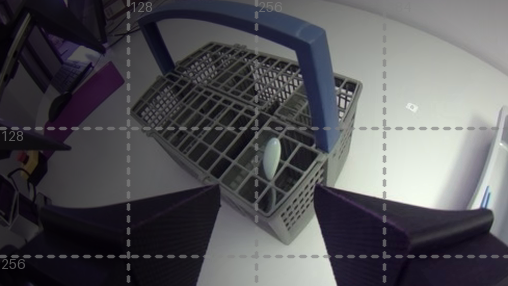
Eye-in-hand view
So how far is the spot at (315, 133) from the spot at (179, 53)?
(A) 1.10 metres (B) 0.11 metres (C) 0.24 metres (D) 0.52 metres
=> D
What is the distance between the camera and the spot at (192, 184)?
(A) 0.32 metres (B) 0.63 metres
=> A
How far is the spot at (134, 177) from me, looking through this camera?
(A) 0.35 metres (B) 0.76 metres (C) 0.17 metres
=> A
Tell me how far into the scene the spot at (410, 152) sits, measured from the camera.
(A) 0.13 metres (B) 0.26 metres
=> B
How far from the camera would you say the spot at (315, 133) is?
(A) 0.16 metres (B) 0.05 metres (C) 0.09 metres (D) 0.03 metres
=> A
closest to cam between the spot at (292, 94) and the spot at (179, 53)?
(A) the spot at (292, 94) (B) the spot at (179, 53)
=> A
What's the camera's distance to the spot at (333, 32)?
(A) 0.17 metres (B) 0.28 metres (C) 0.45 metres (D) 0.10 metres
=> C
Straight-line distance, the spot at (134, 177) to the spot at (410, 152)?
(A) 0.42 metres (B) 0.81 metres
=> A
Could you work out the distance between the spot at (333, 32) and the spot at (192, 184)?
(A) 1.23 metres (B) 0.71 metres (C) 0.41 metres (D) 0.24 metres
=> C
